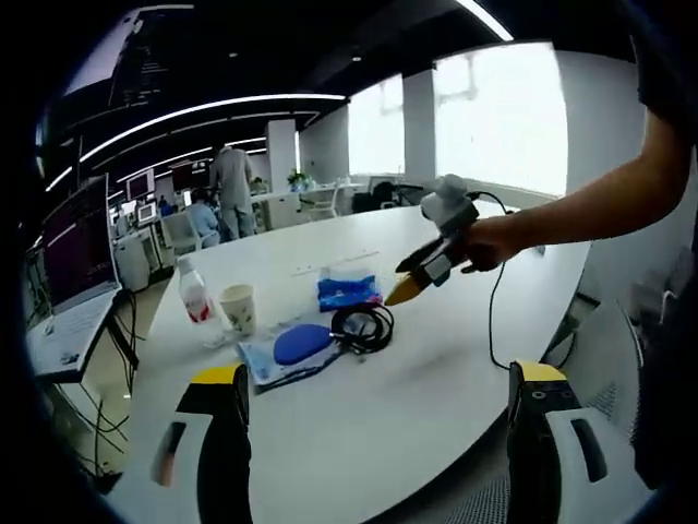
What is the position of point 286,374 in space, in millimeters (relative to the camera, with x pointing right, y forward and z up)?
(-125, 295, -154)

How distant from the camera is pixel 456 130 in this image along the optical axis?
2348mm

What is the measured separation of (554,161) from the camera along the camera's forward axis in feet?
4.993

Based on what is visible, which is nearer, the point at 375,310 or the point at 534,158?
the point at 375,310

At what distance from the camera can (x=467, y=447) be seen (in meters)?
0.190

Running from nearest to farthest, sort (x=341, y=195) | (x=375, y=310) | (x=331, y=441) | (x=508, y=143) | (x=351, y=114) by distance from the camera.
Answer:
(x=331, y=441), (x=375, y=310), (x=508, y=143), (x=341, y=195), (x=351, y=114)

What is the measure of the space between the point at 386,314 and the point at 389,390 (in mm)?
176

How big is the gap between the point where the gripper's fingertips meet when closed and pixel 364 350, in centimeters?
23.6

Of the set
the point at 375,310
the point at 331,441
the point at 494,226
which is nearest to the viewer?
the point at 331,441

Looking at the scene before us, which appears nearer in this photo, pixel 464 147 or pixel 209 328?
pixel 209 328

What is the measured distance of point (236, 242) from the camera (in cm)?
95.7

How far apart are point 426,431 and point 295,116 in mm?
6404

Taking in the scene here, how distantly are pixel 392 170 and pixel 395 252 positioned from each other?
3240mm

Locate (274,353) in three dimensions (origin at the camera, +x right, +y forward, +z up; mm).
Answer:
(-159, 335, -137)

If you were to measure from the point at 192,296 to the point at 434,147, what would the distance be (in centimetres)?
311.2

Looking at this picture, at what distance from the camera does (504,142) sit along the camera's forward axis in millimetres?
1912

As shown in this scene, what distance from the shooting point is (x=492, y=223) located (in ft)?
0.942

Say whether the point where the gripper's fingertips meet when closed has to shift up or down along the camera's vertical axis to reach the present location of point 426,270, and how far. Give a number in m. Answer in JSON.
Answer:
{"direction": "up", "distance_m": 0.049}

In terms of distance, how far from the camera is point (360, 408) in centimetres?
25.6

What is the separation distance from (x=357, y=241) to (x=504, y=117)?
7.604 ft

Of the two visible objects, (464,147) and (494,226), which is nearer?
(494,226)

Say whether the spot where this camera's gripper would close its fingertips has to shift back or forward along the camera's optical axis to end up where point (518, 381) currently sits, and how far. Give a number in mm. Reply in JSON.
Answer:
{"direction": "back", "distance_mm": 45}

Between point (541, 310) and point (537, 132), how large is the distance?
2241mm

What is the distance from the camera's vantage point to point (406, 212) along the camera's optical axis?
1.348 meters

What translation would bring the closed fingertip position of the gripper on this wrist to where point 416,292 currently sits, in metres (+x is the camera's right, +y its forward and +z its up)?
(0.059, 0.163, 0.022)

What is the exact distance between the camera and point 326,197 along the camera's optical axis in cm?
359.4

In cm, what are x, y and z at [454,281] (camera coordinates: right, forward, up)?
(20.9, 55.9, -3.0)
